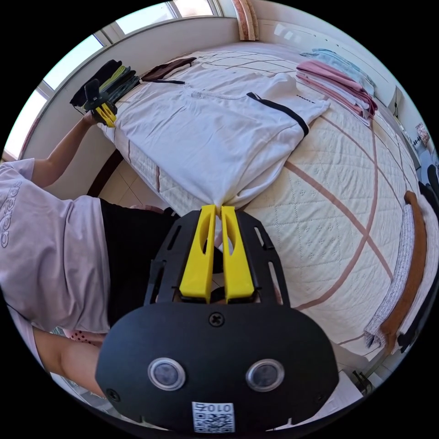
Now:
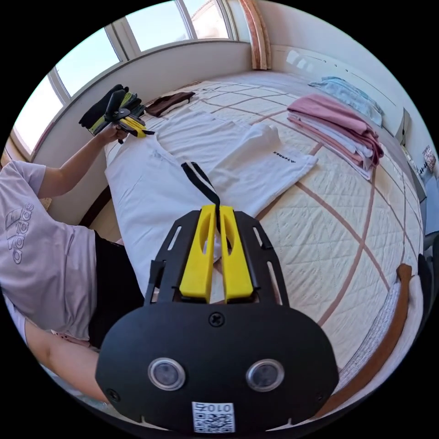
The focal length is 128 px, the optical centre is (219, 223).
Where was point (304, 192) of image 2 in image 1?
[328, 122]
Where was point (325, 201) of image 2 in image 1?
[343, 131]
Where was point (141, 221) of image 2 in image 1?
[187, 141]
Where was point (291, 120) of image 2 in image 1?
[300, 77]
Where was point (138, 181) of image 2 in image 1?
[169, 116]
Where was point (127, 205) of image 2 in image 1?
[159, 137]
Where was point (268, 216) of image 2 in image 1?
[311, 131]
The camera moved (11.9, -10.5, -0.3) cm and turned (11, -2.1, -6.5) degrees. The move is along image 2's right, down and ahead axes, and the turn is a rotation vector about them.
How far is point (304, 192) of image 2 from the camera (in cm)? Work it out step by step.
In image 1: (328, 122)
Lens distortion: too large to triangulate
Estimated depth ≈ 19.1 cm
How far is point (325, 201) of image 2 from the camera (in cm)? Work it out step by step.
In image 1: (343, 131)
Lens distortion: too large to triangulate
Estimated depth ≈ 17.8 cm
